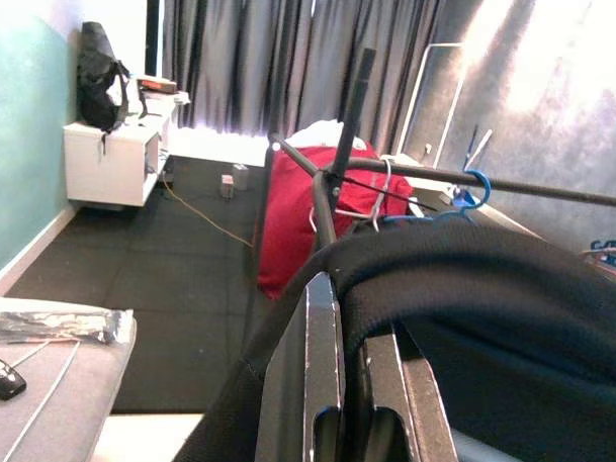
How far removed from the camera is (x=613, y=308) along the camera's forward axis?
94 mm

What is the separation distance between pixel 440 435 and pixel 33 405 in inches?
32.79

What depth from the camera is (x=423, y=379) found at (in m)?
0.07

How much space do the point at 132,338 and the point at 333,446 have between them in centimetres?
93.0

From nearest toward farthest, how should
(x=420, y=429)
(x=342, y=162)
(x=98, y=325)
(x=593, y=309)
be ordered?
(x=420, y=429) → (x=593, y=309) → (x=342, y=162) → (x=98, y=325)

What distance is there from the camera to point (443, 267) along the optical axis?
0.09 metres

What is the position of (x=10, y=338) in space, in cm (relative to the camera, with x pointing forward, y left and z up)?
(80.9, 59.3, -21.4)

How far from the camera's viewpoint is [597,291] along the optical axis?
0.09 meters

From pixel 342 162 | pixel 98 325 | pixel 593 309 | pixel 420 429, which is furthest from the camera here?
pixel 98 325

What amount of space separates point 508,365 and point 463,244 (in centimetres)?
3.0

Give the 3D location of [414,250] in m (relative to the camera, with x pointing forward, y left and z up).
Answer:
(0.094, -0.024, -0.004)

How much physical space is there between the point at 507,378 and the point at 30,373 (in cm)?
87.7

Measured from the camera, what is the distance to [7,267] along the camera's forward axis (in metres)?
1.41

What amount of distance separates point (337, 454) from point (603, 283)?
3.00 inches

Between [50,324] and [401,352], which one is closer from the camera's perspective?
[401,352]

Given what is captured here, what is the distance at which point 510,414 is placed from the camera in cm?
10.0

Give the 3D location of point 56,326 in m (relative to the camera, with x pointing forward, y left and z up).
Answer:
(0.864, 0.536, -0.202)

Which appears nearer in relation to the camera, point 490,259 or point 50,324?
point 490,259

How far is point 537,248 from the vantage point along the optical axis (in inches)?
3.84

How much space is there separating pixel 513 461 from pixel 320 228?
482 mm

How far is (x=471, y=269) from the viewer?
95 millimetres

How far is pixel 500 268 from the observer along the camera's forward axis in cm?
9.5

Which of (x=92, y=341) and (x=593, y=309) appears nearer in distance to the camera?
(x=593, y=309)
